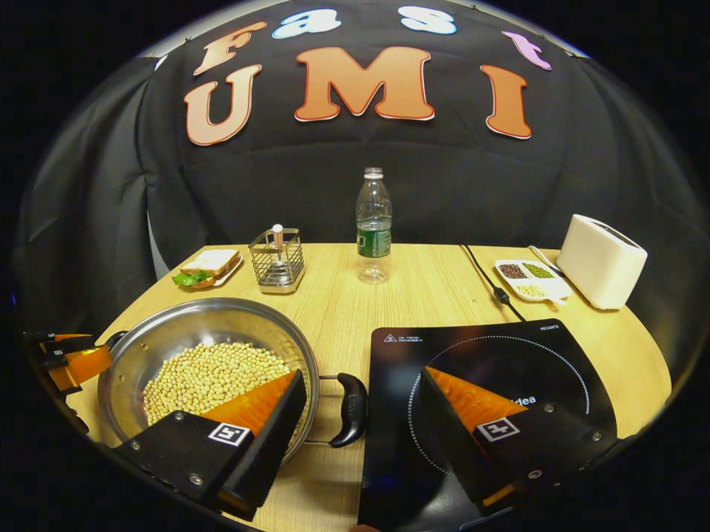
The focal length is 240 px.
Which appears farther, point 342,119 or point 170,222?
point 170,222

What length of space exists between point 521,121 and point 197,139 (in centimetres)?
105.5

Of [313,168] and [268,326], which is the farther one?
[313,168]

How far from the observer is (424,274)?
0.516 meters

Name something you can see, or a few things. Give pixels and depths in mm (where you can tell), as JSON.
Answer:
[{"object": "water bottle", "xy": [374, 226]}, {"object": "power cord", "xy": [485, 281]}, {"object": "white toaster", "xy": [600, 260]}, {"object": "black induction cooktop", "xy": [475, 347], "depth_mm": 240}, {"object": "pot", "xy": [201, 322], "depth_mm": 288}]

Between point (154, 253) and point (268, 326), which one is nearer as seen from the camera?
point (268, 326)

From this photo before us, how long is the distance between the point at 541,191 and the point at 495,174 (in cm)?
20.0

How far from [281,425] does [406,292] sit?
39.4 cm

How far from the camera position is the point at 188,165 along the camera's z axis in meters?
0.613

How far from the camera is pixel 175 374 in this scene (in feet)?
0.721

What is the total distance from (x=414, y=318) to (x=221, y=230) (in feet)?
2.368

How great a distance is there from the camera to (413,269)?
54.1 cm

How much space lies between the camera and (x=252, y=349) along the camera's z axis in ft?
0.934

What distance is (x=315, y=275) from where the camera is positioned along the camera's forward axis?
0.538 m

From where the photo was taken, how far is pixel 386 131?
555mm

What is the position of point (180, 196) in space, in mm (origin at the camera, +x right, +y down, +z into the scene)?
(-667, -303, 688)

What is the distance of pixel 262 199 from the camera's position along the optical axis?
675 mm

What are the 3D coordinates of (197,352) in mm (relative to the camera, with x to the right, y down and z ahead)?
(-229, 139, 267)
